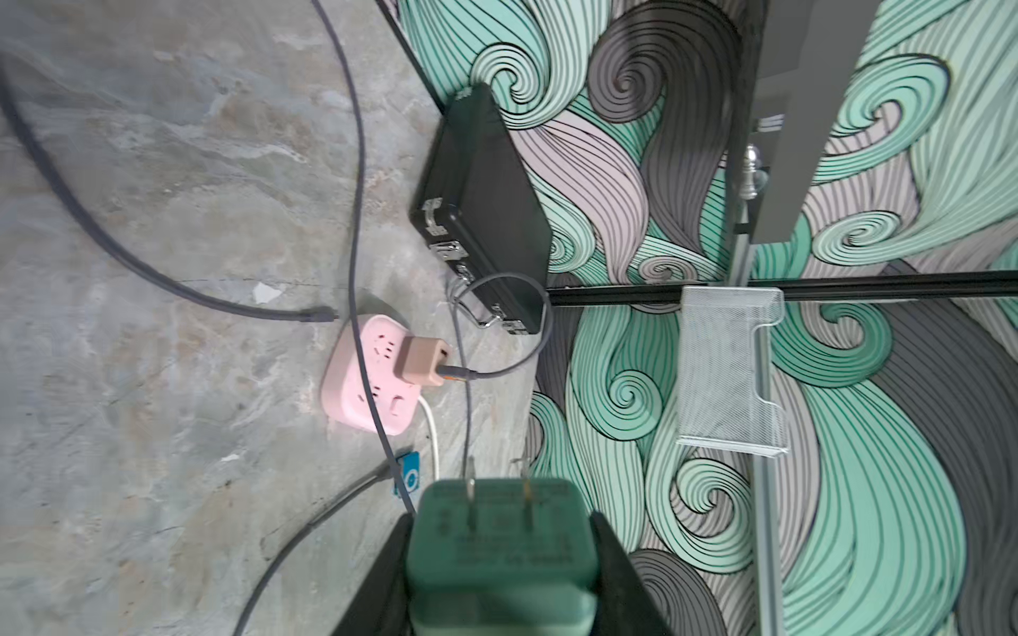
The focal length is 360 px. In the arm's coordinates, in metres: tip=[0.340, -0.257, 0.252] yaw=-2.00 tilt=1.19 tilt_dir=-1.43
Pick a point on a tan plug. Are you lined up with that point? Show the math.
Tan plug: at (422, 360)
Where the gripper would land if it went straight down: (115, 434)
Gap right in the image ≈ 0.185 m
Gap up in the image ≈ 0.032 m
Image right, in the arm's axes = (cos(yaw), sin(yaw)) = (cos(-2.00), sin(-2.00)) = (-0.416, -0.909)
Image up, in the arm's axes = (-sin(yaw), cos(yaw)) = (0.909, -0.416)
Move = gap right × image right + gap up × image up = 0.185 × (-0.416, -0.909) + 0.032 × (0.909, -0.416) = (-0.048, -0.181) m
Target = tip + move = (0.340, -0.257) + (-0.048, -0.181) = (0.292, -0.438) m
Distance to move = √((-0.048)² + (-0.181)²) = 0.187 m
Lined up (within 0.02 m)? 0.187 ≥ 0.02, so no
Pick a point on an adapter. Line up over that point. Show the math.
Adapter: at (501, 550)
Where the gripper would land if it went straight down: (115, 434)
Gap right in the image ≈ -0.021 m, after correcting for the viewing angle (in raw pixels, the point is right of the landing spot)
Gap up in the image ≈ 0.006 m, after correcting for the viewing angle (in raw pixels, the point is below the landing spot)
Image right, in the arm's axes = (cos(yaw), sin(yaw)) = (cos(-2.00), sin(-2.00)) = (-0.416, -0.909)
Image up, in the arm's axes = (-sin(yaw), cos(yaw)) = (0.909, -0.416)
Move = gap right × image right + gap up × image up = -0.021 × (-0.416, -0.909) + 0.006 × (0.909, -0.416) = (0.014, 0.017) m
Target = tip + move = (0.340, -0.257) + (0.014, 0.017) = (0.354, -0.240) m
Distance to move = √(0.014² + 0.017²) = 0.022 m
Already lined up (within 0.02 m)? 0.022 ≥ 0.02, so no
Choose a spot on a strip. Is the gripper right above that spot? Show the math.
Strip: at (346, 389)
Where the gripper would land if it went straight down: (115, 434)
Gap right in the image ≈ 0.128 m
Gap up in the image ≈ 0.010 m
Image right, in the arm's axes = (cos(yaw), sin(yaw)) = (cos(-2.00), sin(-2.00)) = (-0.416, -0.909)
Image up, in the arm's axes = (-sin(yaw), cos(yaw)) = (0.909, -0.416)
Move = gap right × image right + gap up × image up = 0.128 × (-0.416, -0.909) + 0.010 × (0.909, -0.416) = (-0.044, -0.121) m
Target = tip + move = (0.340, -0.257) + (-0.044, -0.121) = (0.296, -0.378) m
Distance to move = √((-0.044)² + (-0.121)²) = 0.129 m
Lined up (within 0.02 m)? 0.129 ≥ 0.02, so no
